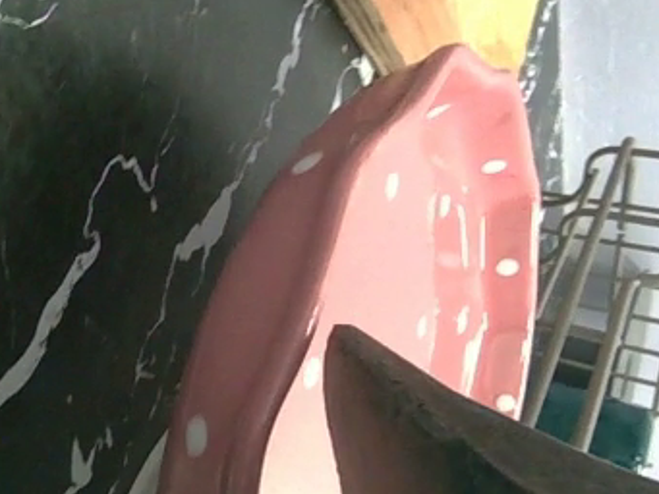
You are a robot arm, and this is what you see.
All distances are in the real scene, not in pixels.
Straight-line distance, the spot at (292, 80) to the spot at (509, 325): 0.108 metres.
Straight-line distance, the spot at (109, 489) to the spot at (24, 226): 0.076 metres.
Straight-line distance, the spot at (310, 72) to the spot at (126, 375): 0.113 metres.
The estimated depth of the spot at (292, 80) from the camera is 0.247 metres.
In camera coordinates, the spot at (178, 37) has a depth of 0.191 metres.
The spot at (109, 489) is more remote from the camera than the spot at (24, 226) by 0.042 metres.
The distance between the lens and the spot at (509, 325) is 0.287 metres.
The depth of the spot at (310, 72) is 0.257 metres.
